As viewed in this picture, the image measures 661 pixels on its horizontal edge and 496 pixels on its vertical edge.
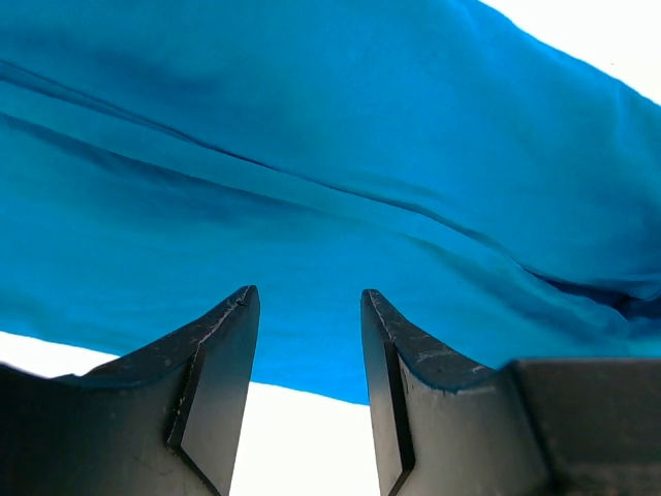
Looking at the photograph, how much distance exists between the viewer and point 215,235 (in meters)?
0.18

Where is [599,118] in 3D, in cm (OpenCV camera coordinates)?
(12.3, -5.9, 17.8)

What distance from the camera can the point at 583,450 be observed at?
0.03 m

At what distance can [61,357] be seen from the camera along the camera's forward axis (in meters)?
0.20

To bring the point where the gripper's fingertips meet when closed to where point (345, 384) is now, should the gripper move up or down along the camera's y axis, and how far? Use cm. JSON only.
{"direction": "down", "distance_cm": 6.1}

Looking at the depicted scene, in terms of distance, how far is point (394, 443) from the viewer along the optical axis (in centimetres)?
8.3

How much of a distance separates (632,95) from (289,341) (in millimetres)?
198

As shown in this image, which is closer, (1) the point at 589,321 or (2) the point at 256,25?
(2) the point at 256,25

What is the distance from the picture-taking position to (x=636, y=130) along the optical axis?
18.4 centimetres

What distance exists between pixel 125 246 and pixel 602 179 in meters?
0.23

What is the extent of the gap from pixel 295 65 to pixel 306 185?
4.8cm

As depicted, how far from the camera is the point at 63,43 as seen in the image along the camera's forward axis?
142mm

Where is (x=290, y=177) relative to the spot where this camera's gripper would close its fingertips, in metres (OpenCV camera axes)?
(-0.008, -0.049, 0.026)

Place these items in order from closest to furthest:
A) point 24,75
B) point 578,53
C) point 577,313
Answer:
1. point 24,75
2. point 578,53
3. point 577,313

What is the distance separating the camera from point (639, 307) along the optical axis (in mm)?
231

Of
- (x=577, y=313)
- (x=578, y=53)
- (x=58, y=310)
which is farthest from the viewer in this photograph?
(x=577, y=313)

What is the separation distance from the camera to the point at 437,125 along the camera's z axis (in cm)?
17.3

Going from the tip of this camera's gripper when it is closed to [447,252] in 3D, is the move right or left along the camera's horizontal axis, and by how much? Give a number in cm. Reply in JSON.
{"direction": "right", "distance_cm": 6.9}

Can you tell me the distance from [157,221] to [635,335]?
277 mm

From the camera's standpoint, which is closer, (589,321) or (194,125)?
(194,125)

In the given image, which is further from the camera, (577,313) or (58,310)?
(577,313)

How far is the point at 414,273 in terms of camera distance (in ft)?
0.69

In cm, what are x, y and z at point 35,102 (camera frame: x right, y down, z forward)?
(-10.4, -5.4, 14.5)

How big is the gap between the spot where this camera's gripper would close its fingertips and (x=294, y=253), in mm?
48

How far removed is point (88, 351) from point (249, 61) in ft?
0.53

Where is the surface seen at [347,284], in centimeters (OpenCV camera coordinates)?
(1.3, 1.7, 20.7)

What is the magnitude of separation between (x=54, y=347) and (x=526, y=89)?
0.25 m
